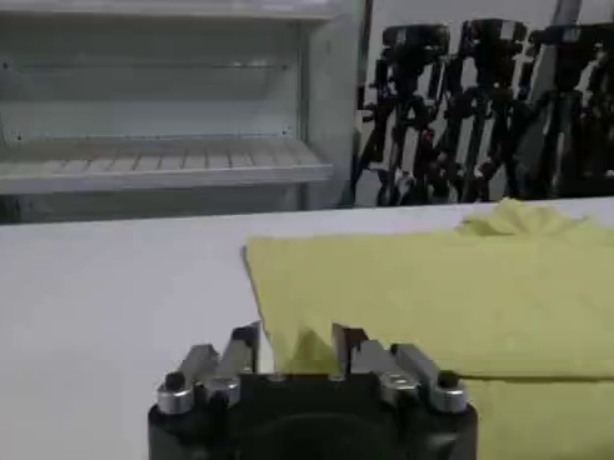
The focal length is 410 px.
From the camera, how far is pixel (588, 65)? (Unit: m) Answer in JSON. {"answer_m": 1.292}
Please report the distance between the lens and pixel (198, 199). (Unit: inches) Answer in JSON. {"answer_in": 52.6}
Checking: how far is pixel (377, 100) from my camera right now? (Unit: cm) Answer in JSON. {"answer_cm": 127.1}
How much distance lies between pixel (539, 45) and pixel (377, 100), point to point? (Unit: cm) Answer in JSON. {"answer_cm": 58.0}
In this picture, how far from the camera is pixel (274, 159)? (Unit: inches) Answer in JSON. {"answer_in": 42.6}
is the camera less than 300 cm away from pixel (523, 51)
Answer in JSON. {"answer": true}
